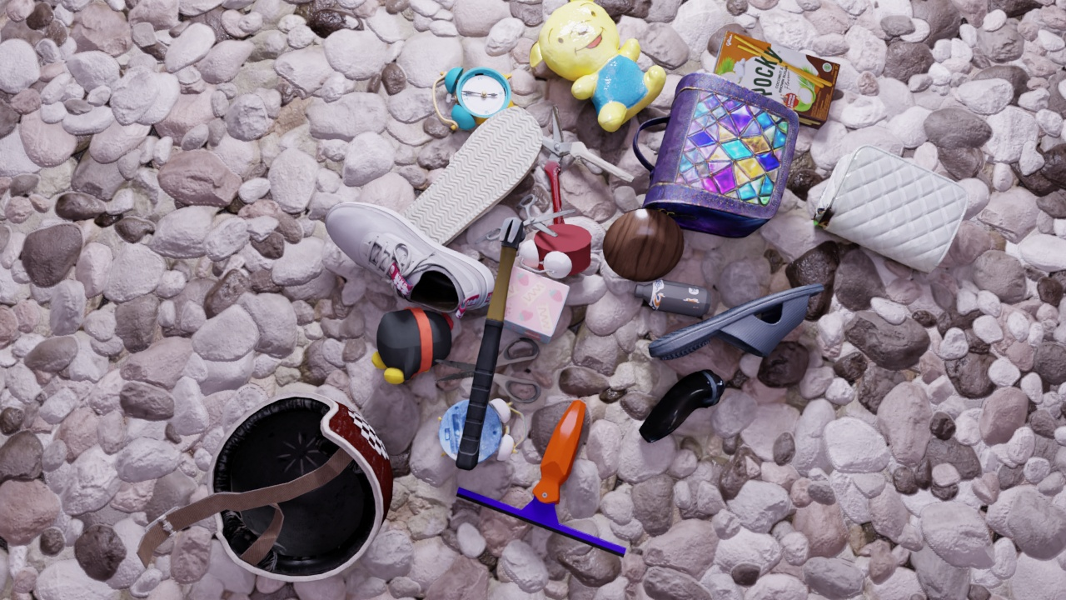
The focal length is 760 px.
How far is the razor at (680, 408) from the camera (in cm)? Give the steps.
Edges: (638, 430), (720, 377)
True size parallel to the image plane ~ 14.1 cm
Size in the image = sqrt((720 - 638)**2 + (430 - 377)**2) = 98 px
Depth = focal length * true size / size in the image = 760 * 14.1 / 98 = 109.3 cm
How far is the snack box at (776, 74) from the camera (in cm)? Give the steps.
Edges: (715, 60), (832, 98)
True size parallel to the image plane ~ 19.4 cm
Size in the image = sqrt((832 - 715)**2 + (98 - 60)**2) = 123 px
Depth = focal length * true size / size in the image = 760 * 19.4 / 123 = 119.9 cm
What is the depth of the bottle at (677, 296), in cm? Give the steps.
Edges: (634, 290), (711, 304)
True size parallel to the image plane ~ 11.5 cm
Size in the image = sqrt((711 - 634)**2 + (304 - 290)**2) = 78 px
Depth = focal length * true size / size in the image = 760 * 11.5 / 78 = 112.1 cm
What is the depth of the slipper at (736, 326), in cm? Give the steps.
Edges: (649, 352), (824, 288)
True size parallel to the image plane ~ 27.0 cm
Size in the image = sqrt((824 - 649)**2 + (352 - 288)**2) = 186 px
Depth = focal length * true size / size in the image = 760 * 27.0 / 186 = 110.3 cm
